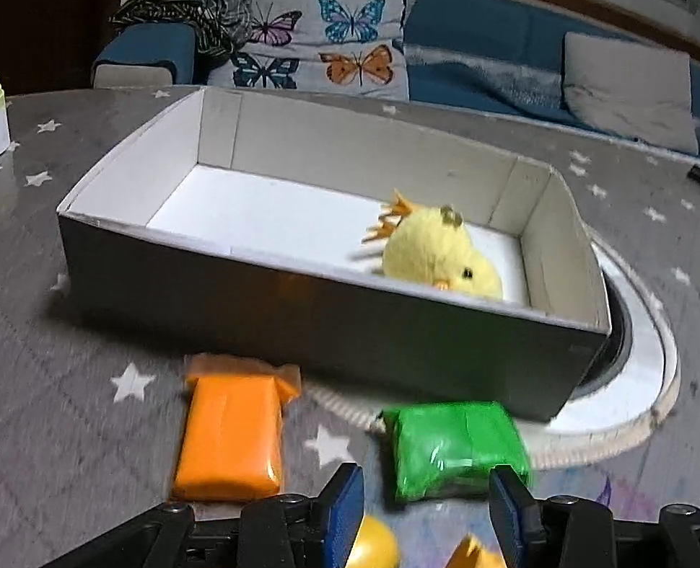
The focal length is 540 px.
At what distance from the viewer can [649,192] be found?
56.0 centimetres

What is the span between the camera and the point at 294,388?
0.798 feet

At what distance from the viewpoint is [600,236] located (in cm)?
44.5

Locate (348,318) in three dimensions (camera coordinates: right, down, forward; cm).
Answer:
(-0.1, 1.6, 24.3)

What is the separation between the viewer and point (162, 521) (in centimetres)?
8.6

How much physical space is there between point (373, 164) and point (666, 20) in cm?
285.6

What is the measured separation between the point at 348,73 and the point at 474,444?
4.823ft

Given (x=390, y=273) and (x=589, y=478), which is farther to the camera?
(x=390, y=273)

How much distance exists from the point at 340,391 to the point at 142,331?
0.115m

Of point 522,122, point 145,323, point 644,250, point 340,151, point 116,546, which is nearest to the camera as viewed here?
point 116,546

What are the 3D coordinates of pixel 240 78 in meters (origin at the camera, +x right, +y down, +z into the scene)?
(-0.328, -0.595, 1.456)

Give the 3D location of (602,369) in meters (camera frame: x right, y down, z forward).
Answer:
(0.159, 0.052, 0.309)

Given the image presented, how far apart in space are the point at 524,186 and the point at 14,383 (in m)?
0.360

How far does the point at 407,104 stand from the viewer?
2.035ft

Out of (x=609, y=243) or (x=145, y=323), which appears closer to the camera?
(x=145, y=323)

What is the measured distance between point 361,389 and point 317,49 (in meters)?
1.440

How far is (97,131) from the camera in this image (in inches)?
18.61

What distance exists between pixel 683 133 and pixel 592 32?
54.4 cm

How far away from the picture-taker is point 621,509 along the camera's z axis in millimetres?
228

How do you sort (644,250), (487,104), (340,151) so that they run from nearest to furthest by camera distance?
(340,151) → (644,250) → (487,104)

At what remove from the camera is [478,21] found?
1.741 m

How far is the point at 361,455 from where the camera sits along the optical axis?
0.240 meters

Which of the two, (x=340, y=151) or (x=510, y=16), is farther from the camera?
(x=510, y=16)
